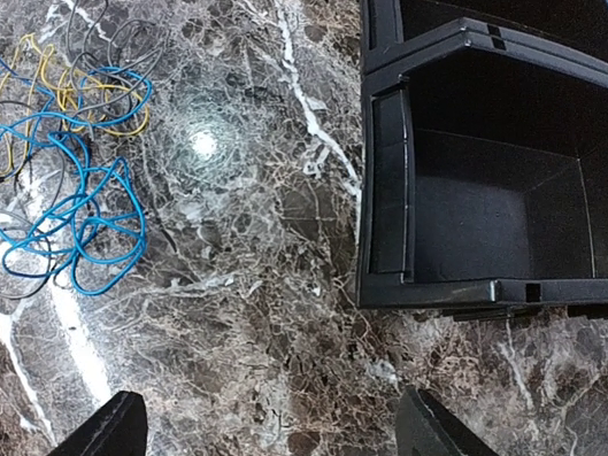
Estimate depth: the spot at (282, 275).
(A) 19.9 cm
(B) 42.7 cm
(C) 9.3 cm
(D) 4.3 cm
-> A
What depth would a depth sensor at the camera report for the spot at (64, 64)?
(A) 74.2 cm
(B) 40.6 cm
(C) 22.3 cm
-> C
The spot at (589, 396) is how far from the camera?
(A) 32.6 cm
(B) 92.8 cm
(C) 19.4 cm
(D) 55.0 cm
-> C
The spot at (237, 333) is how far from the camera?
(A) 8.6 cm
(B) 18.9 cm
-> B
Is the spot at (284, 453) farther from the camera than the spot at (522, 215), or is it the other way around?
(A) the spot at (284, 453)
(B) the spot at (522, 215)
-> B
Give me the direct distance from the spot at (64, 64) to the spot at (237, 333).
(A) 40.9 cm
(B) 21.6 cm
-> B
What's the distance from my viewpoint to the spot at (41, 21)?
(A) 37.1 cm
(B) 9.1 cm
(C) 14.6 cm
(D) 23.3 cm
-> D
